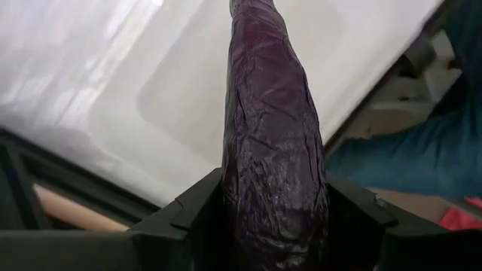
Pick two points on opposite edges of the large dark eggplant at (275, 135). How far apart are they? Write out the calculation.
True size ~ 3.2 cm
Opposite edges: (224, 135), (320, 135)
Size in the image = 320 - 224 = 96 px
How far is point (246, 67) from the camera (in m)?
0.085
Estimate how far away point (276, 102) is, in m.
0.079
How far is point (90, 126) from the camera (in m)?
0.199
